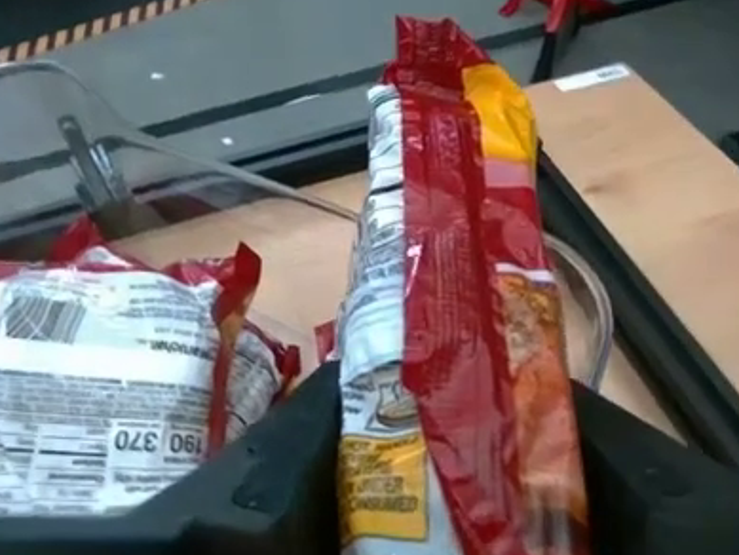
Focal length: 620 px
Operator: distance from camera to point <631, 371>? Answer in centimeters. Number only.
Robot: 25.6
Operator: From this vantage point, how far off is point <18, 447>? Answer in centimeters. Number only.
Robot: 18.3
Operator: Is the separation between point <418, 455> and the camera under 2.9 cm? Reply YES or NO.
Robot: NO.
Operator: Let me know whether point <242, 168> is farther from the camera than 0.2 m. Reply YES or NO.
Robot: YES.
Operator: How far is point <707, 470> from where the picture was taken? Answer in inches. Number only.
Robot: 2.5
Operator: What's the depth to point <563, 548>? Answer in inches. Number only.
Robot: 2.7
